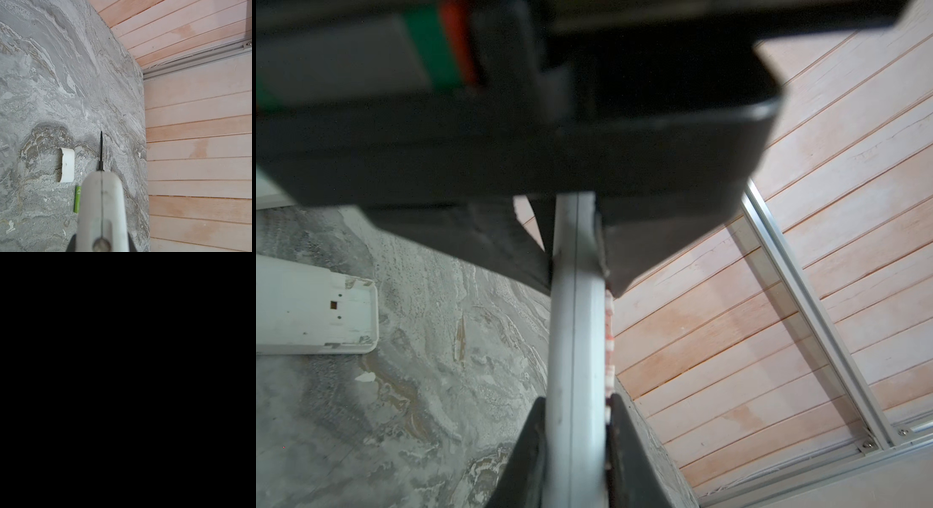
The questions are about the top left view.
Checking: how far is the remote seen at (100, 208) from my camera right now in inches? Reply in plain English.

Depth: 2.7 inches.

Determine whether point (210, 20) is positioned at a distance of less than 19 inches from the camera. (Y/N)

N

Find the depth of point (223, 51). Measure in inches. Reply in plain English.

It's roughly 28.7 inches from the lens.

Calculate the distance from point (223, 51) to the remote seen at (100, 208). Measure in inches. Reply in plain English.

Somewhere around 30.9 inches.

